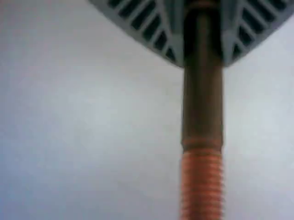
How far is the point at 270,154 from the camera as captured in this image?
15.4 cm

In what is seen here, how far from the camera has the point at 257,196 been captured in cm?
17.4

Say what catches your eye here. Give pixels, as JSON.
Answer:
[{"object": "copper bolt", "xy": [201, 128]}]

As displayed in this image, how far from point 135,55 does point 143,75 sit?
0.017 meters

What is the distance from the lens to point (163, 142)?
185 mm

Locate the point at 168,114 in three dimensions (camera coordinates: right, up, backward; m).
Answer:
(0.022, -0.006, -0.172)

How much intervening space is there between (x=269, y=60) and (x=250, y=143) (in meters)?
0.063

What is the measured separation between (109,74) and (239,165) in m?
0.130

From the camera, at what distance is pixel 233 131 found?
0.157 meters

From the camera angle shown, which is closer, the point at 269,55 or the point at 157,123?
the point at 269,55

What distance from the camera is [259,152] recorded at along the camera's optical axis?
157mm

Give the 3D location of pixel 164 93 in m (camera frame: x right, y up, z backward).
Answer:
(0.018, 0.011, -0.165)

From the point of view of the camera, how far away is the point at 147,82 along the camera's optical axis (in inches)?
6.55

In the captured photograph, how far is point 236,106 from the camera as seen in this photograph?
14.8 cm

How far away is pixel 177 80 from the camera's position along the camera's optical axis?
0.156 metres

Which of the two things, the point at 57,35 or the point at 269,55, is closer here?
the point at 269,55
